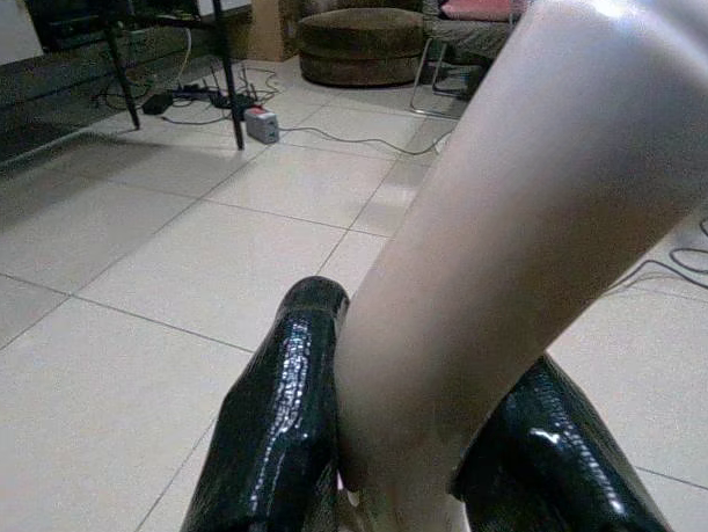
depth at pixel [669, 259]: 1.12 meters
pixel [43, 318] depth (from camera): 0.99 meters
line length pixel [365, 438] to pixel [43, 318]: 1.14 meters
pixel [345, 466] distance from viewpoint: 0.07 meters
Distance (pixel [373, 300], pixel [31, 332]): 1.13 meters
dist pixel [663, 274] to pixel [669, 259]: 0.07 meters
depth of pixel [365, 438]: 0.06 meters
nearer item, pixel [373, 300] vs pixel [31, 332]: pixel [373, 300]
